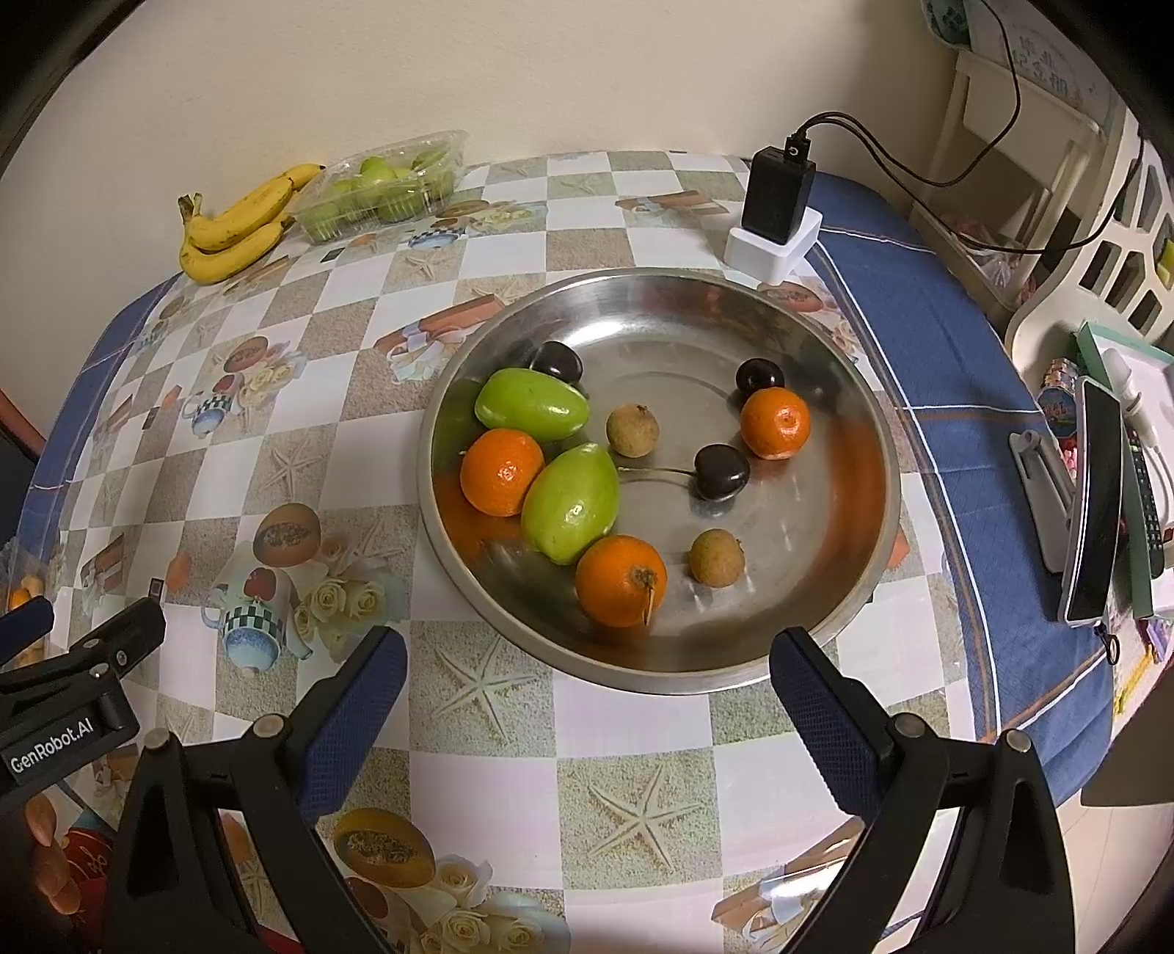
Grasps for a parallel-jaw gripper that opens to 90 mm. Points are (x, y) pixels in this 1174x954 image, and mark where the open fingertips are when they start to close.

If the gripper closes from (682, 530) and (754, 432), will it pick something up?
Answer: No

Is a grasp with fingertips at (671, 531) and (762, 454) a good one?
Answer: No

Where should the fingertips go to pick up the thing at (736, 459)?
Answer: [[671, 458], [760, 500]]

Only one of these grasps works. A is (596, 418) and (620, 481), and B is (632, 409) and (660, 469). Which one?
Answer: B

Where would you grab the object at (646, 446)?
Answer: [[608, 403], [660, 482]]

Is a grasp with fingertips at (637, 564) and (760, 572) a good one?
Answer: No

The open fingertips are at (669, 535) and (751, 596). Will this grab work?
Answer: Yes

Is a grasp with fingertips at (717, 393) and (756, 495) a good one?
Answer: No

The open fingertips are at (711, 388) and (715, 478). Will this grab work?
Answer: No

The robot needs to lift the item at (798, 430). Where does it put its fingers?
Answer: [[721, 409], [814, 464]]

